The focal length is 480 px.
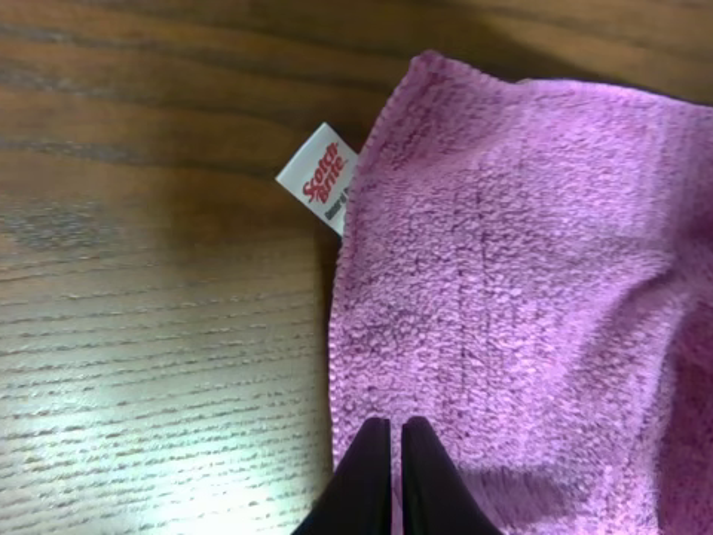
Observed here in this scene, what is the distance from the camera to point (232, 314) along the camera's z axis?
0.134 meters

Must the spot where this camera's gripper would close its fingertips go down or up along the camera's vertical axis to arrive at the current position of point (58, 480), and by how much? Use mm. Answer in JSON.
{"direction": "down", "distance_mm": 21}

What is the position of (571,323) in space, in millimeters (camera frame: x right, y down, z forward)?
(69, 18, 150)

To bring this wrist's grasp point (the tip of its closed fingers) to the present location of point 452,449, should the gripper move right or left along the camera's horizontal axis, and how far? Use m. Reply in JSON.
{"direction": "right", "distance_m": 0.025}

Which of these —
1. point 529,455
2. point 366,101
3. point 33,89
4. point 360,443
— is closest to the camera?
point 360,443

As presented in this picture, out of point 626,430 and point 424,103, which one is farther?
point 626,430

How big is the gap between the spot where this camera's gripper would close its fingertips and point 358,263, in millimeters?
54

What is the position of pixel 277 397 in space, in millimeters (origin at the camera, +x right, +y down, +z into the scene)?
(-23, 38, 142)

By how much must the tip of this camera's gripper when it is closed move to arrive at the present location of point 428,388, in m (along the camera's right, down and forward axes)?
(0.016, 0.003, 0.049)

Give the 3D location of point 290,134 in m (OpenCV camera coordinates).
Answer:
(-0.017, -0.035, 0.130)

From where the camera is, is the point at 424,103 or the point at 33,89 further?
the point at 424,103

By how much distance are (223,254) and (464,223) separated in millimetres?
67

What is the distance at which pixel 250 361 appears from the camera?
138 millimetres

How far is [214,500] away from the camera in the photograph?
14.2cm

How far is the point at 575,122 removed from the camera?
14.3 centimetres

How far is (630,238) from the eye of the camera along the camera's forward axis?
152mm

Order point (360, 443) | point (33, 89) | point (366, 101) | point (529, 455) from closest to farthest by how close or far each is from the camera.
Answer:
1. point (360, 443)
2. point (33, 89)
3. point (366, 101)
4. point (529, 455)

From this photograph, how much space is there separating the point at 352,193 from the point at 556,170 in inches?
2.47

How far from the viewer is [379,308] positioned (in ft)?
0.452

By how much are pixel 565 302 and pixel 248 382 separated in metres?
0.099

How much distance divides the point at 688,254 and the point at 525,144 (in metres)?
0.075

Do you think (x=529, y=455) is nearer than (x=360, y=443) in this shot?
No

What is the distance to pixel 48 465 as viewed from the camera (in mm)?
128

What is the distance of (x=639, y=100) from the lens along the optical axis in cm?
15.0

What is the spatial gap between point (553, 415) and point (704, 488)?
0.056 metres

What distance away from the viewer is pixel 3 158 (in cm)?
11.3
